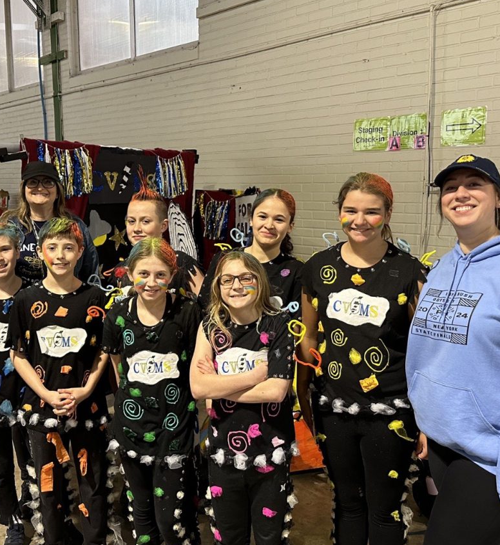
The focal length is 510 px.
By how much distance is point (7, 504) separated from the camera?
2212 millimetres

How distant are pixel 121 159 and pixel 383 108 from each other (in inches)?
78.3

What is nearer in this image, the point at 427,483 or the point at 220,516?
the point at 220,516

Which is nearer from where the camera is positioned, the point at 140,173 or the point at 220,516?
the point at 220,516

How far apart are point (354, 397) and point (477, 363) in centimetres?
46

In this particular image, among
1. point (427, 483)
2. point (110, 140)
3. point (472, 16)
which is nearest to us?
point (427, 483)

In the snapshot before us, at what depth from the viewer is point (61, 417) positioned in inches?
74.7

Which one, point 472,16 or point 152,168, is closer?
point 472,16

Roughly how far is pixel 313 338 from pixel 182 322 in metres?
0.45

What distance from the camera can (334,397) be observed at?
1639 millimetres

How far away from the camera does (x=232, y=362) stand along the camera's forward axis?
5.19 feet

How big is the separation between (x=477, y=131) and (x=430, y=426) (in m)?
2.57

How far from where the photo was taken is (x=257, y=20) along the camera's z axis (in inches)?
175

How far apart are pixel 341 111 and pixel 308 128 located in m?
0.34

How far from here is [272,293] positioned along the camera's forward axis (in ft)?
6.17

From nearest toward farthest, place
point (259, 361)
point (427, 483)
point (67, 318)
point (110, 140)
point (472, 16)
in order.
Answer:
point (259, 361), point (67, 318), point (427, 483), point (472, 16), point (110, 140)

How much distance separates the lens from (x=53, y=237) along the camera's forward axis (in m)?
1.87

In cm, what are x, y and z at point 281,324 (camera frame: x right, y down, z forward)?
(10, 16, 160)

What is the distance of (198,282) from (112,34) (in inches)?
200

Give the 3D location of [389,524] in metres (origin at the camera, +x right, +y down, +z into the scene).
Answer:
(0.44, 0.79, 1.65)

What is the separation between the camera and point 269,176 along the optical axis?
181 inches

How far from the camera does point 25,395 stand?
1937 millimetres

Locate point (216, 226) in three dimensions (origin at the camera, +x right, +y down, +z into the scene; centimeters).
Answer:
(-28, -39, 431)
